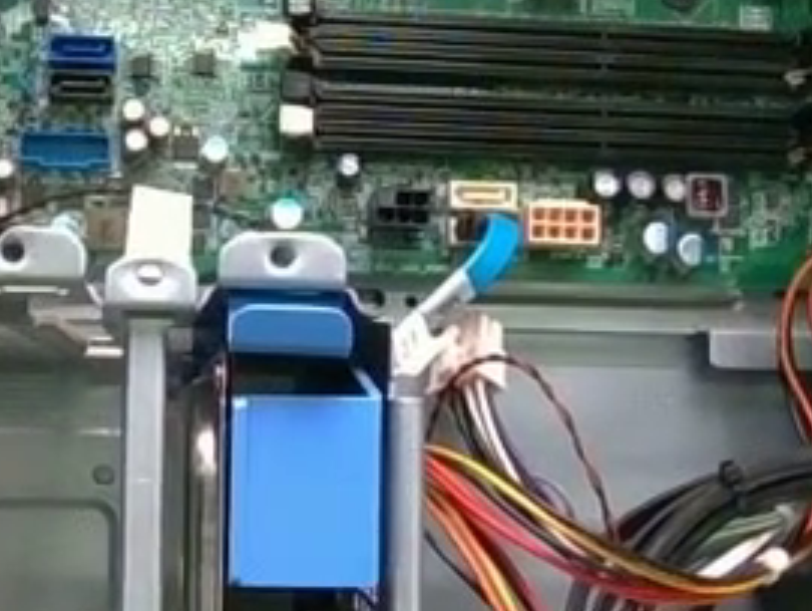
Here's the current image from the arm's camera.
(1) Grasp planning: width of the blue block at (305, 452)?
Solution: 21 mm.
